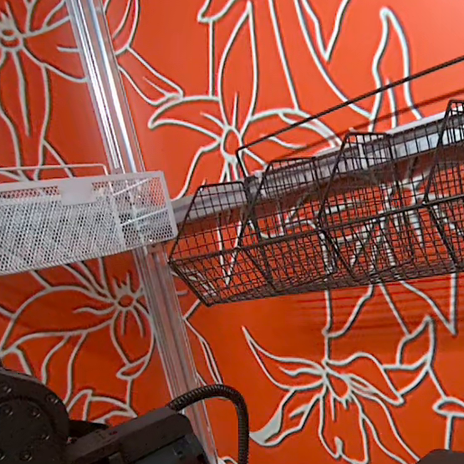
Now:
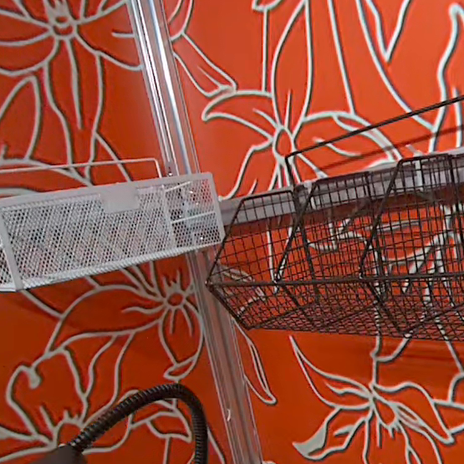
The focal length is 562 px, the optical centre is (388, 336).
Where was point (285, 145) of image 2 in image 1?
[233, 143]
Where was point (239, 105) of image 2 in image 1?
[186, 111]
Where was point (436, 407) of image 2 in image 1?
[386, 372]
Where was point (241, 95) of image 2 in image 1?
[188, 101]
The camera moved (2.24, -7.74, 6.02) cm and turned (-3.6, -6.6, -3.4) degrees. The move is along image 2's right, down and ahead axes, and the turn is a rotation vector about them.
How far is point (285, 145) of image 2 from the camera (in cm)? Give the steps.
Match in image 1: (233, 143)
Lens distortion: small, but non-square pixels can throw off triangulation
Depth: about 69.9 cm
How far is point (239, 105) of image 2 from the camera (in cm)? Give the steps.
Match in image 1: (186, 111)
Lens distortion: small, but non-square pixels can throw off triangulation
Depth: about 73.9 cm
